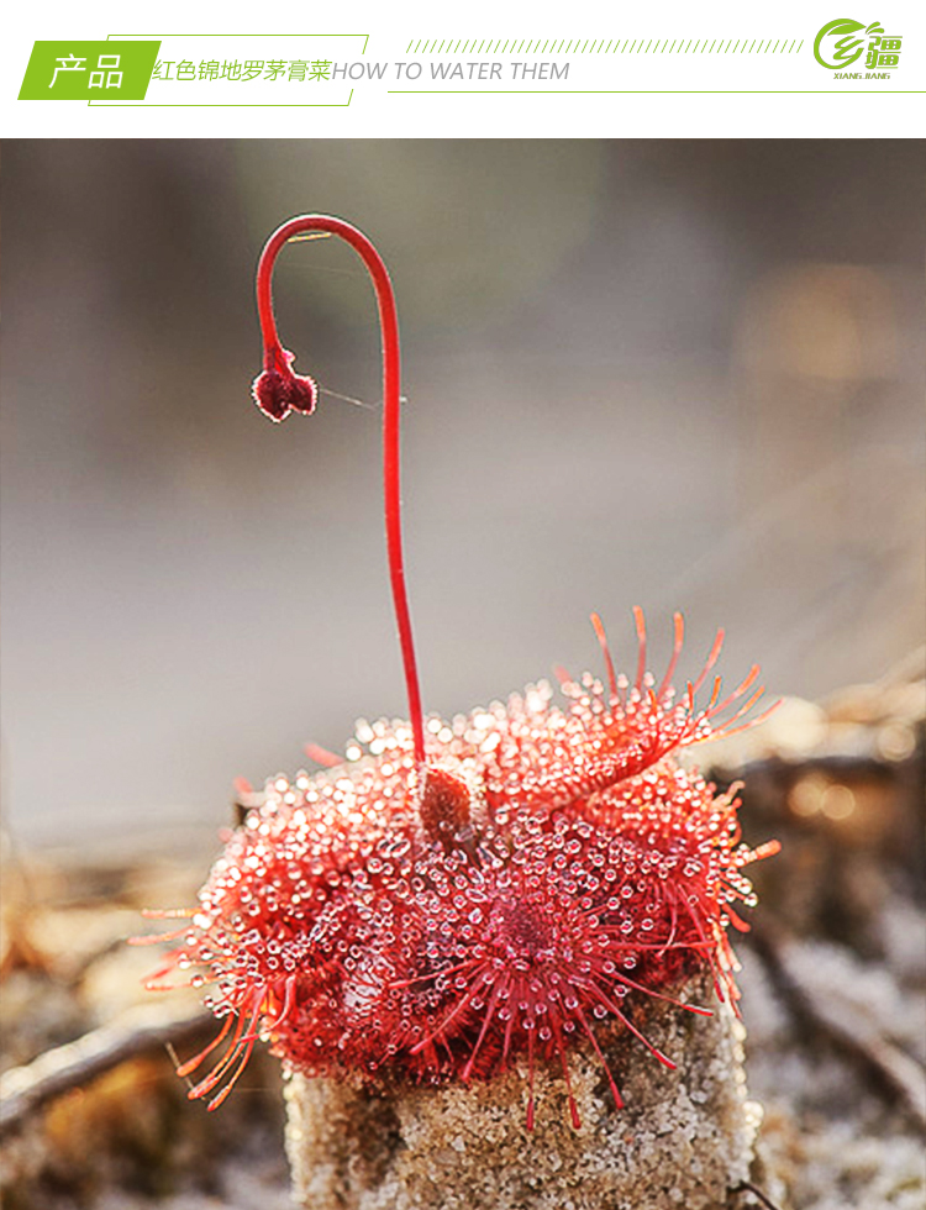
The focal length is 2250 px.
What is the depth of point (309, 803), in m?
0.098
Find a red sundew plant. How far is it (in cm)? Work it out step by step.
Location: (471, 851)
Edges: (372, 246), (452, 1079)
Size in pixels = √((452 - 372)² + (1079 - 246)²) = 837 px
True size ≈ 3.5 cm
Distance = focal length × true size / size in pixels = 2250 × 3.5 / 837 = 9.4 cm
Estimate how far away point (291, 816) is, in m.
0.097
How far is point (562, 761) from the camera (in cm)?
9.6
